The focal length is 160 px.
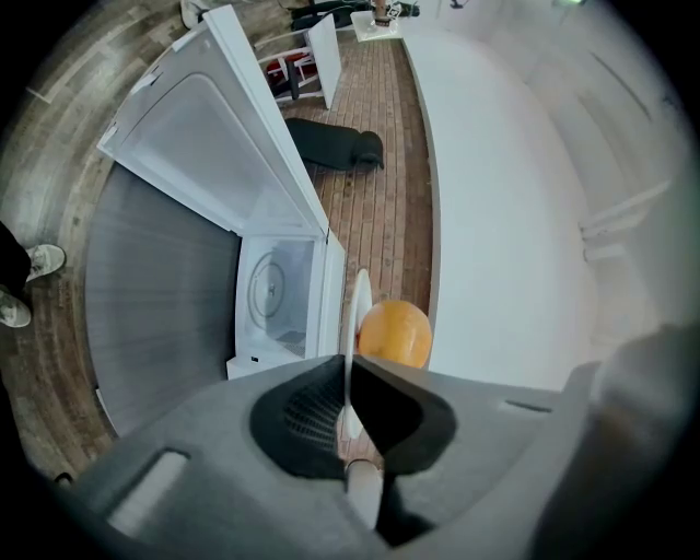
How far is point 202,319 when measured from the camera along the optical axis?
295 millimetres

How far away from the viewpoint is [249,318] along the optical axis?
1.314ft

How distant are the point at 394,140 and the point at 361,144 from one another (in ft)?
0.987

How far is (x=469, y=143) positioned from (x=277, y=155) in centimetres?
116.6

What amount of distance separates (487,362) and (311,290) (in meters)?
0.908

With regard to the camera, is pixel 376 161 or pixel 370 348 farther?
pixel 376 161

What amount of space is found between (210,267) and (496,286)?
3.543 feet

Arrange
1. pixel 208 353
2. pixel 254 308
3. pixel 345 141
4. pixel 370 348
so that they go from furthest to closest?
1. pixel 345 141
2. pixel 254 308
3. pixel 208 353
4. pixel 370 348

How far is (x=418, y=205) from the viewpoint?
2.728 feet

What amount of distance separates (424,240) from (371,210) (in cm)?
32.8

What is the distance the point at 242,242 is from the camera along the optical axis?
0.382 metres

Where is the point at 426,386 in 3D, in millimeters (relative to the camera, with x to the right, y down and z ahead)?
(35, 51, 64)

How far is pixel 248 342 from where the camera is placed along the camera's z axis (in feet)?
1.269

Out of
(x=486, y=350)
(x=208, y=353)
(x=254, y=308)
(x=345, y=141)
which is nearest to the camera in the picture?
(x=208, y=353)

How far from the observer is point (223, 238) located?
34.1 cm

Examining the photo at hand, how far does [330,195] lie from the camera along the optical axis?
2.876ft

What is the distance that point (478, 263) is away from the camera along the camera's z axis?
660 mm

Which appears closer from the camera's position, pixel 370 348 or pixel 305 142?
pixel 370 348

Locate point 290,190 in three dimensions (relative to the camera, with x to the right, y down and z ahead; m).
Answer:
(-0.077, -0.111, 0.192)

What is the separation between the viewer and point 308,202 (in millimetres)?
220

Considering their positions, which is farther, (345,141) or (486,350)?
(345,141)

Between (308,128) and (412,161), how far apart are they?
640 mm

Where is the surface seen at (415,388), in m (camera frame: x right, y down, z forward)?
(0.030, 0.052, 0.065)
